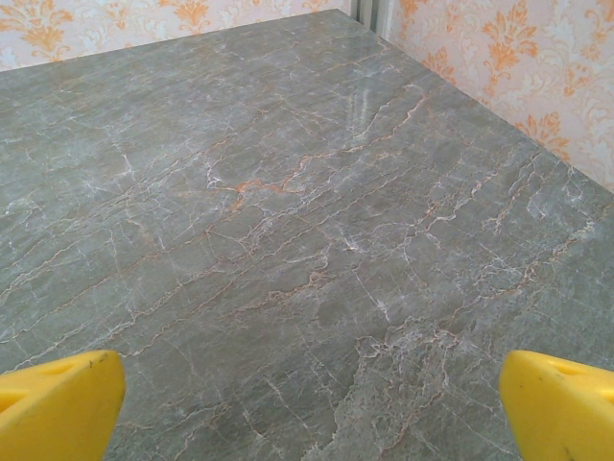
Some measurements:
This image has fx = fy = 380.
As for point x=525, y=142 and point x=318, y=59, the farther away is point x=318, y=59.
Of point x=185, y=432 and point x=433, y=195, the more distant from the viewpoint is point x=433, y=195.
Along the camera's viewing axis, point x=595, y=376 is 7.5 centimetres out.
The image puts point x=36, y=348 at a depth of 16.9 centimetres.
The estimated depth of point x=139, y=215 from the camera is 22.5 centimetres.
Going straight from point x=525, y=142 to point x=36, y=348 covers 31.9 centimetres.
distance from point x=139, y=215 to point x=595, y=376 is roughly 22.2 centimetres
